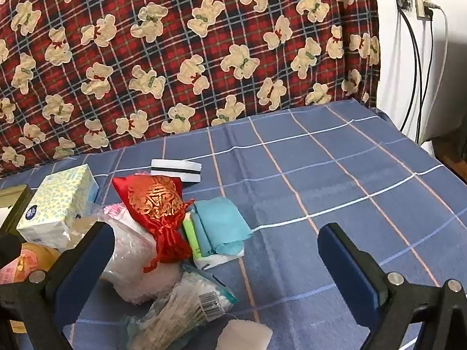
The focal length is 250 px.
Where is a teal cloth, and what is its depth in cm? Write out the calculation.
Location: (222, 228)
Edge pixels: (196, 233), (244, 220)
Apparent span = sqrt((244 - 196)^2 + (233 - 220)^2) = 50 px
Real span ≈ 4.8 cm
Distance from the camera = focal length * real span / apparent span = 250 * 4.8 / 50 = 24.0 cm
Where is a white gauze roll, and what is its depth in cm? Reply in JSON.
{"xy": [242, 343], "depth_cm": 13.6}
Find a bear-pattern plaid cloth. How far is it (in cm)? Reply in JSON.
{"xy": [90, 15], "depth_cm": 35.4}
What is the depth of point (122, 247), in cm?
19.1
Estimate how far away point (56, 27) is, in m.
0.343
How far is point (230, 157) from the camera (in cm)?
40.0
